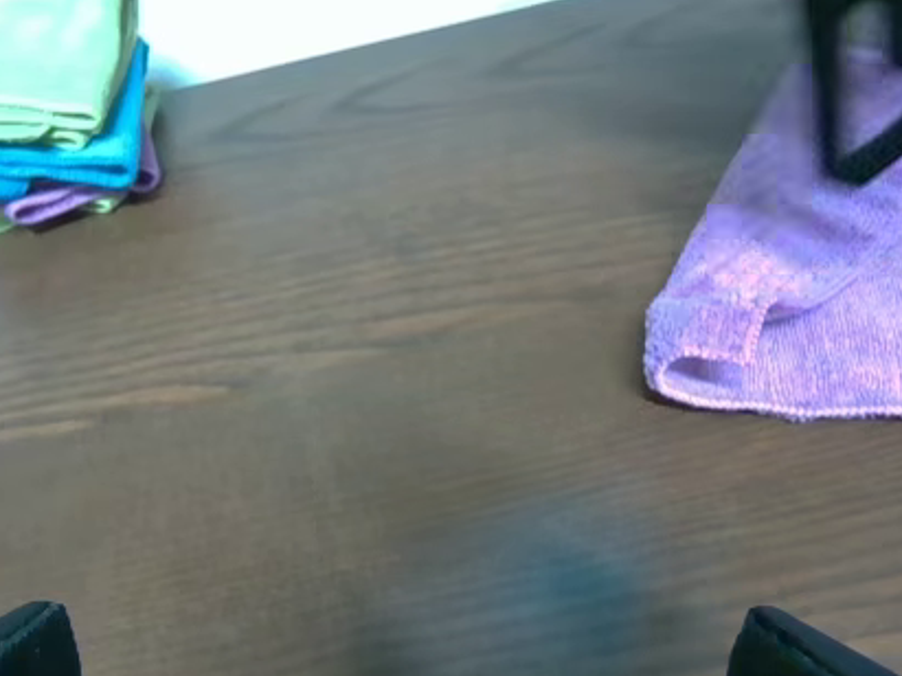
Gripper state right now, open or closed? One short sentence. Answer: The gripper is open.
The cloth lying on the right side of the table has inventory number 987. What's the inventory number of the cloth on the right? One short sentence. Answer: Its inventory number is 987.
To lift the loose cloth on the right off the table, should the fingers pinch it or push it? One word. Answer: Pinch
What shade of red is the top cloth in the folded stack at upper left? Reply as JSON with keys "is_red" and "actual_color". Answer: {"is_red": false, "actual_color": "light green"}
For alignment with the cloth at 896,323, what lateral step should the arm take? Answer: 205 millimetres to the right
